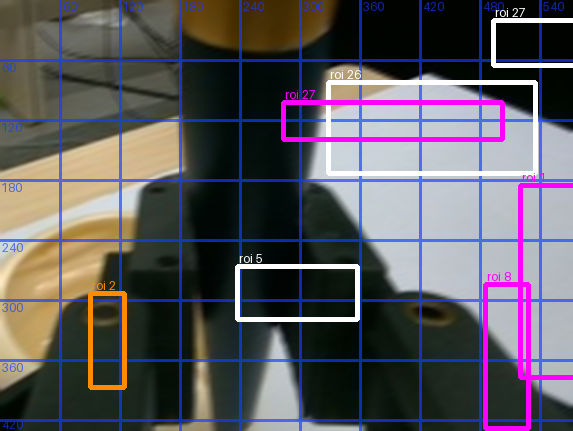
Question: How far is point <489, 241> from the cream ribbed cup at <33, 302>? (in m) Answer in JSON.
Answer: {"answer_m": 0.314}

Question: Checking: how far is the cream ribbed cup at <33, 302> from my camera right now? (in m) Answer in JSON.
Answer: {"answer_m": 0.206}

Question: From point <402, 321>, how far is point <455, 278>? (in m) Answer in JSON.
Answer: {"answer_m": 0.326}

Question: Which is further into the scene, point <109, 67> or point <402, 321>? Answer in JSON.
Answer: {"answer": "point <109, 67>"}

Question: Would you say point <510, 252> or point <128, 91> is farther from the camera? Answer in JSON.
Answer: {"answer": "point <128, 91>"}

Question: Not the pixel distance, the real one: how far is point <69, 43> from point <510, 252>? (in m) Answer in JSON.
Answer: {"answer_m": 2.233}

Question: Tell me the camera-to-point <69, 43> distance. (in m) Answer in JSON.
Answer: {"answer_m": 2.244}

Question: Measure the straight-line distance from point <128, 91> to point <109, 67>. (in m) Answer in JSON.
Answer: {"answer_m": 0.198}

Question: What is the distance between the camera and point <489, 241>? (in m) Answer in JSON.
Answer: {"answer_m": 0.419}

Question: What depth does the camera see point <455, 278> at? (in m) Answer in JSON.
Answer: {"answer_m": 0.381}

